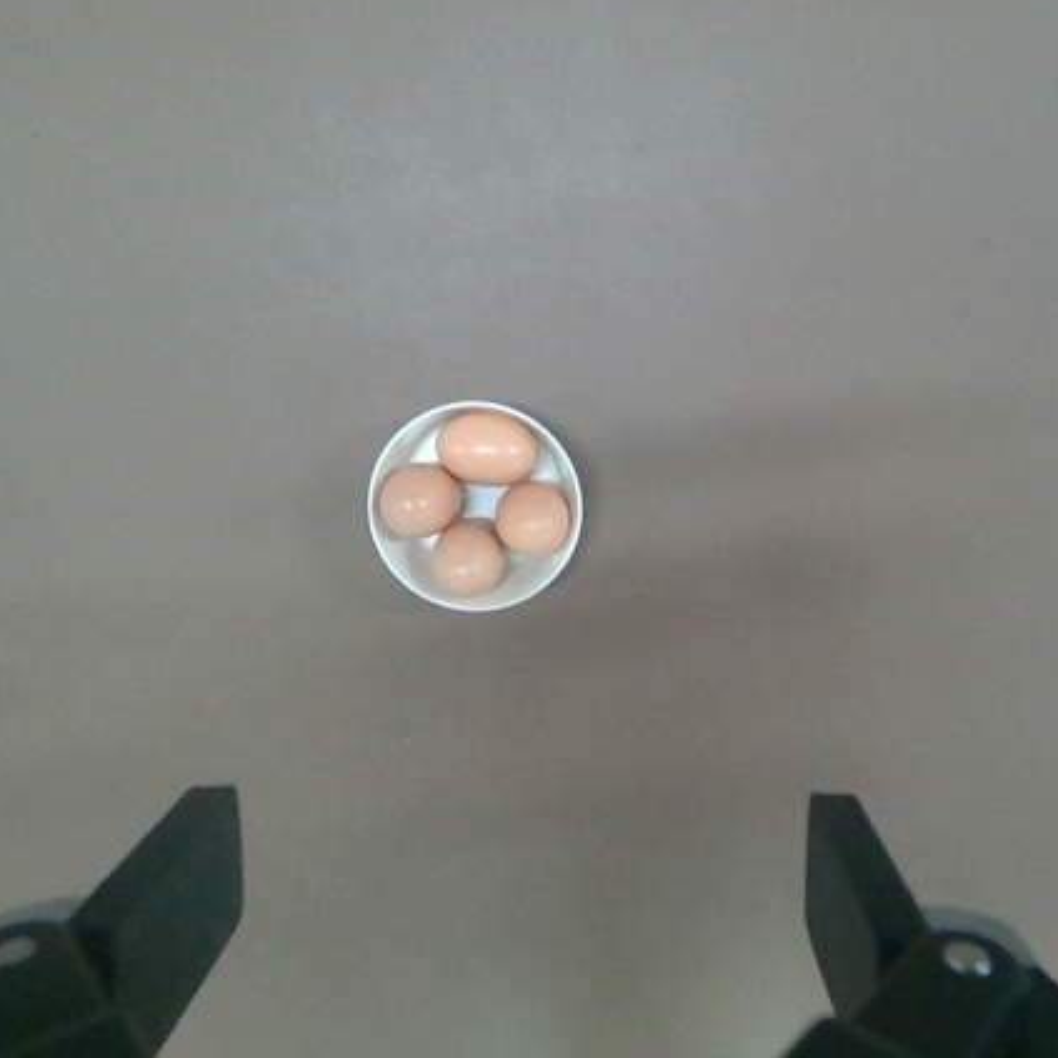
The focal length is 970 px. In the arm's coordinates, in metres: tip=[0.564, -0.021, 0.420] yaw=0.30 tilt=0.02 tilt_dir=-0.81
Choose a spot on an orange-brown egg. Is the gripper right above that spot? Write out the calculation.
Orange-brown egg: at (531, 513)
Spot straight below the gripper: (563, 474)
Gap right in the image ≈ -0.018 m
Gap up in the image ≈ -0.021 m
Image right, in the arm's axes = (cos(yaw), sin(yaw)) = (cos(0.30), sin(0.30)) = (0.955, 0.296)
Image up, in the arm's axes = (-sin(yaw), cos(yaw)) = (-0.296, 0.955)
Move = gap right * image right + gap up * image up = -0.018 * (0.955, 0.296) + (-0.021) * (-0.296, 0.955) = (-0.011, -0.025) m
Goal = tip + move = (0.564, -0.021) + (-0.011, -0.025) = (0.553, -0.046) m
Length of the move = sqrt((-0.011)^2 + (-0.025)^2) = 0.027 m
Lined up (within 0.02 m)? 0.027 >= 0.02, so no
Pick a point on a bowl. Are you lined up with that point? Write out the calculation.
Bowl: at (408, 559)
Spot straight below the gripper: (563, 474)
Gap right in the image ≈ -0.089 m
Gap up in the image ≈ -0.048 m
Image right, in the arm's axes = (cos(yaw), sin(yaw)) = (cos(0.30), sin(0.30)) = (0.955, 0.296)
Image up, in the arm's axes = (-sin(yaw), cos(yaw)) = (-0.296, 0.955)
Move = gap right * image right + gap up * image up = -0.089 * (0.955, 0.296) + (-0.048) * (-0.296, 0.955) = (-0.071, -0.072) m
Goal = tip + move = (0.564, -0.021) + (-0.071, -0.072) = (0.493, -0.093) m
Length of the move = sqrt((-0.071)^2 + (-0.072)^2) = 0.101 m
Lined up (within 0.02 m)? 0.101 >= 0.02, so no
